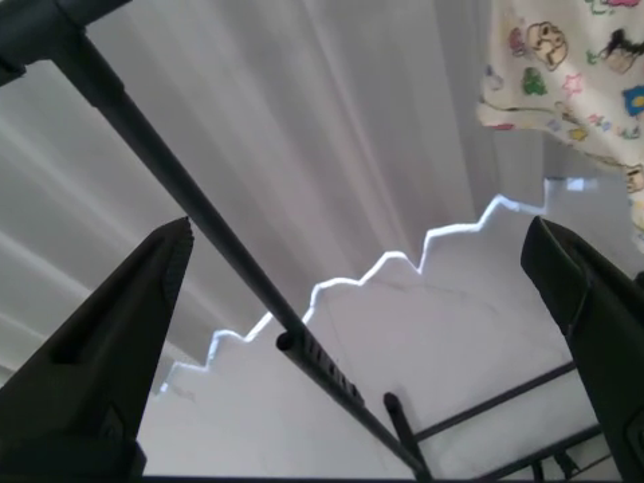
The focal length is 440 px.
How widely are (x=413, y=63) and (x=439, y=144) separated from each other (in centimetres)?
24.7

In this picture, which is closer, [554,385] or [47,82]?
[47,82]

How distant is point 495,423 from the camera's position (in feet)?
3.425

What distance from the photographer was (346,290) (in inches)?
56.56

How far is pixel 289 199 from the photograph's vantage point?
1.172 meters

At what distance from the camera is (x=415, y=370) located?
1.195 metres

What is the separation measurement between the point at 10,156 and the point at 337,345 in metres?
0.955

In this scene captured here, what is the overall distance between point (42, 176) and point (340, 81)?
68.5cm

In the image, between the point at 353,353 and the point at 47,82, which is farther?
the point at 353,353

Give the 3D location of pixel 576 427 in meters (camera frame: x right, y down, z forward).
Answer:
(0.580, 0.424, 0.979)

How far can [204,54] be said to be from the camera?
34.04 inches

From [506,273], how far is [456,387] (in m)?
0.370

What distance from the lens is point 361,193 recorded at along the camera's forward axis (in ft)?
4.015

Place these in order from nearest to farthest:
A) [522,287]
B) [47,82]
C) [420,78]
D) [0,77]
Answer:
[0,77] < [47,82] < [420,78] < [522,287]

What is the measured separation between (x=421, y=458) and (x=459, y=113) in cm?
86.5

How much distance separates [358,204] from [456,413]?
611 mm

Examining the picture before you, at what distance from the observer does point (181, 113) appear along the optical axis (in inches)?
36.80

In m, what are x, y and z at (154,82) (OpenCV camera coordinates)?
(-0.336, -0.321, 0.877)

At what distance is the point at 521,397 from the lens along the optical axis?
105.7 centimetres

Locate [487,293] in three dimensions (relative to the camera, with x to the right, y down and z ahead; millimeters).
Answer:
(479, 149, 1251)

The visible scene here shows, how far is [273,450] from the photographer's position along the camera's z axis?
1.212m

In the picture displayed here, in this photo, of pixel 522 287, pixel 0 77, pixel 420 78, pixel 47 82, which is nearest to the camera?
pixel 0 77

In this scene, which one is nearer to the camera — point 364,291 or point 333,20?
point 333,20
